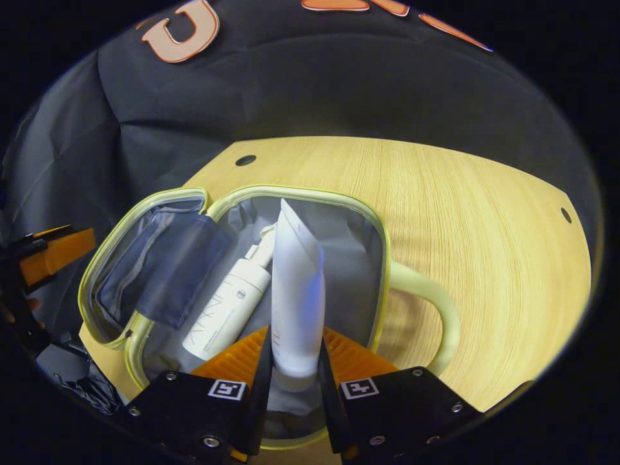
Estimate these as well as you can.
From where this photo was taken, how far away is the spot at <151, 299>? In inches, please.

6.1

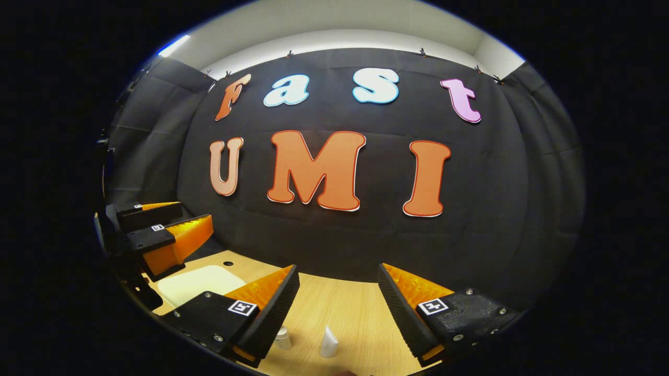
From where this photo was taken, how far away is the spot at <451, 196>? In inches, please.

19.8

